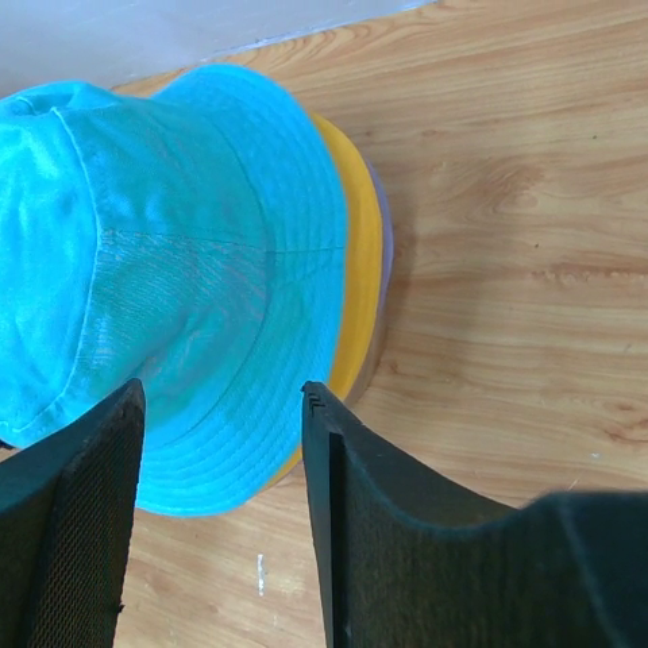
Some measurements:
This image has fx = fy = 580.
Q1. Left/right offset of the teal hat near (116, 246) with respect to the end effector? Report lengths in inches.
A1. Left 1.6 inches.

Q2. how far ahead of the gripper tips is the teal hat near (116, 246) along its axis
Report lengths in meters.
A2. 0.073 meters.

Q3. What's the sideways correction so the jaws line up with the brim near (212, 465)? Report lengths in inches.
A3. Left 0.4 inches.

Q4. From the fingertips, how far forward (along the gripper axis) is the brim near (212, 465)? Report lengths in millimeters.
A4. 45 millimeters.

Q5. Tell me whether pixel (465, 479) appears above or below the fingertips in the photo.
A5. Below.

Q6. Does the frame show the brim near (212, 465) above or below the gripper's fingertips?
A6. Below.

